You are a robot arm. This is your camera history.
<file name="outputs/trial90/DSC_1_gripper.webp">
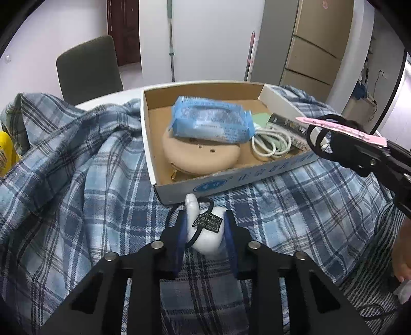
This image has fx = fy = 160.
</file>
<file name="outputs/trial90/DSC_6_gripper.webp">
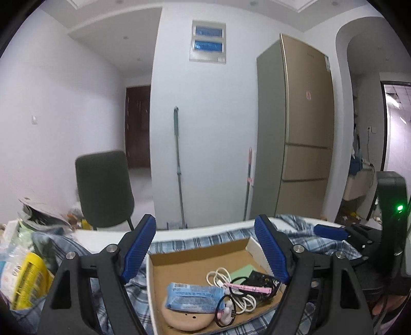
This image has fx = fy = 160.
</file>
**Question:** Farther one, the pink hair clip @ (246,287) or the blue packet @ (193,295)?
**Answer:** the pink hair clip

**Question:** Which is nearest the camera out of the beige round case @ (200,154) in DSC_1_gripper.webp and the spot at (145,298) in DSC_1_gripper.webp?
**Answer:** the spot at (145,298) in DSC_1_gripper.webp

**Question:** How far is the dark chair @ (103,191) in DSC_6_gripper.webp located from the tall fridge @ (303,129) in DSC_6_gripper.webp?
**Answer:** 136.3 cm

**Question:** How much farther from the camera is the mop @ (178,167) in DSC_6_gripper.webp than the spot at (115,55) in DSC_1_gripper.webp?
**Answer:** 71.0 cm

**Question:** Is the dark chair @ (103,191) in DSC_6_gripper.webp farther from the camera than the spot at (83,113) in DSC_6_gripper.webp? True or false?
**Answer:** false

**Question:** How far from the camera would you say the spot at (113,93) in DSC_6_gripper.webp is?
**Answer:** 265.0 cm

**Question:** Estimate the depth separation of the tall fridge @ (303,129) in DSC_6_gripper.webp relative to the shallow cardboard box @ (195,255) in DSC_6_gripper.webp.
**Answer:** 57.1 cm

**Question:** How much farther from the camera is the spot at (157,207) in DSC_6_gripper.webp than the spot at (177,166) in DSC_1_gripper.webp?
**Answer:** 129.5 cm

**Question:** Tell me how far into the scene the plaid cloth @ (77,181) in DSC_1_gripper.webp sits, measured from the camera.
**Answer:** 12.8 cm

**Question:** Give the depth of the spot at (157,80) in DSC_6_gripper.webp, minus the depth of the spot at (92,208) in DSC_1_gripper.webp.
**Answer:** 100.6 cm

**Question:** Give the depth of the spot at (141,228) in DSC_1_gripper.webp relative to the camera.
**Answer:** 13.5 cm

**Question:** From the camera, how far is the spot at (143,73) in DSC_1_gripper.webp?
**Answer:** 103.3 cm

